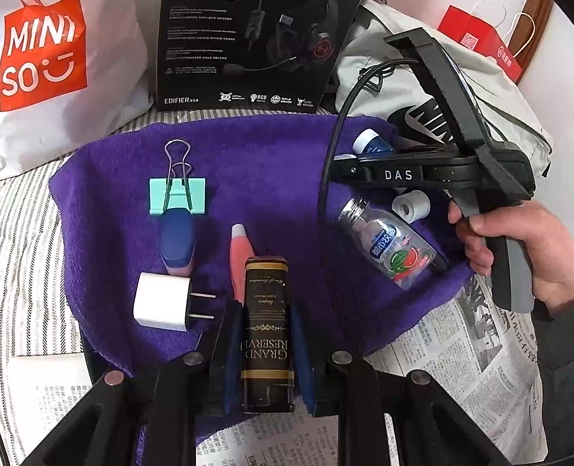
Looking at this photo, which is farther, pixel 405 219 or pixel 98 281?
pixel 405 219

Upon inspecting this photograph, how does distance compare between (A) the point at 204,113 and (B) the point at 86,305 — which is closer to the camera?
(B) the point at 86,305

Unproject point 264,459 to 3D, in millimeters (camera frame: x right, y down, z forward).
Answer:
(-10, 130, 107)

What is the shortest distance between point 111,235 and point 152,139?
0.085m

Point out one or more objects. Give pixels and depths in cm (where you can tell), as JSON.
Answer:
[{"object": "white charger", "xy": [162, 302], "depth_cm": 11.8}, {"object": "purple towel", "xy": [270, 168], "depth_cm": 23.4}, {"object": "pink cutter", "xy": [240, 253]}, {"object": "green binder clip", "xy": [177, 196], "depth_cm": 17.4}, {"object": "white roll", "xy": [411, 207], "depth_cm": 22.5}, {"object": "clear bottle", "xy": [393, 247]}]

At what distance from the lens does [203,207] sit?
18.2 centimetres

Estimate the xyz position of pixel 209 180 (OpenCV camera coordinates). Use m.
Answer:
(-0.063, -0.044, 0.206)

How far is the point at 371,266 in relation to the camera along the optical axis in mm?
200

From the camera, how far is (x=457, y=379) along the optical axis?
16.6 centimetres

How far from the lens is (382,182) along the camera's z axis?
166 millimetres

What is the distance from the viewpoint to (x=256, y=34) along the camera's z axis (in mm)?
215

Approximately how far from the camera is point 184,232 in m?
0.135

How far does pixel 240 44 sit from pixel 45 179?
0.240 metres

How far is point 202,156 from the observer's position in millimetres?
212

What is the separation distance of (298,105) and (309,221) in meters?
0.192

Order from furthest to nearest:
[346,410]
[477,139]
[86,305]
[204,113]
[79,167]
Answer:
[204,113], [79,167], [477,139], [86,305], [346,410]

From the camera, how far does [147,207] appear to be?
17.3cm

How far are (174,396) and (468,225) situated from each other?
0.213 meters
